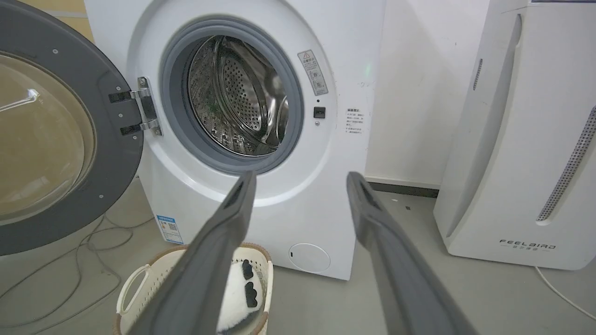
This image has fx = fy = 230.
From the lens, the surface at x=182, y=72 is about 52.7 cm away.
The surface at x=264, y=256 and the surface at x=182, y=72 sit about 47.2 cm from each other.
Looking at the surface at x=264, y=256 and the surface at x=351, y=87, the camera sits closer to the surface at x=351, y=87.
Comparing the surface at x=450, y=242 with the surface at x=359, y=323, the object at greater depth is the surface at x=450, y=242.
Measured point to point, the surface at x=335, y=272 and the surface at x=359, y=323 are 12.7 cm apart.
